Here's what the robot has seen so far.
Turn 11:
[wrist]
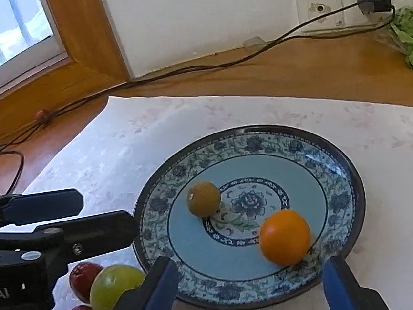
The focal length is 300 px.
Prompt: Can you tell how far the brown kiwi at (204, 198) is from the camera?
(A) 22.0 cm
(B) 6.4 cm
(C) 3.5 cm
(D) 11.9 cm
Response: A

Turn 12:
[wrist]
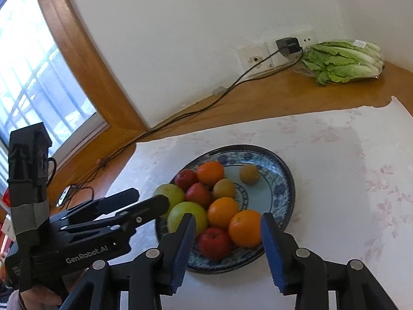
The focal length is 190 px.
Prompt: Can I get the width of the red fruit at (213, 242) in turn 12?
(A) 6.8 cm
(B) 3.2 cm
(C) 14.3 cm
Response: B

